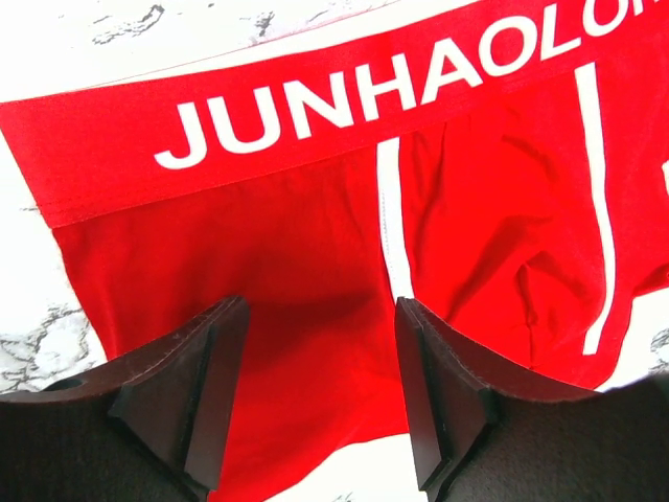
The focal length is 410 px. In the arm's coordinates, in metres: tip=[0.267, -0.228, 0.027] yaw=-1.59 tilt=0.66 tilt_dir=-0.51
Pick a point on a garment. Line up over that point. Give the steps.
Garment: pixel (486, 183)
Spot straight below the gripper: (311, 297)
Offset right in the picture ≈ 0.075 m
Offset up in the picture ≈ 0.040 m
Picture right, in the arm's axes = (cos(yaw), sin(yaw)) = (cos(-1.59), sin(-1.59)) = (-0.019, -1.000)
Picture up, in the arm's axes = (-sin(yaw), cos(yaw)) = (1.000, -0.019)
Move = offset right * picture right + offset up * picture up = 0.075 * (-0.019, -1.000) + 0.040 * (1.000, -0.019) = (0.039, -0.076) m
New position = tip + move = (0.267, -0.228) + (0.039, -0.076) = (0.306, -0.304) m
Distance to move = sqrt(0.039^2 + (-0.076)^2) = 0.085 m
Already lined up (within 0.02 m)? 0.085 >= 0.02, so no
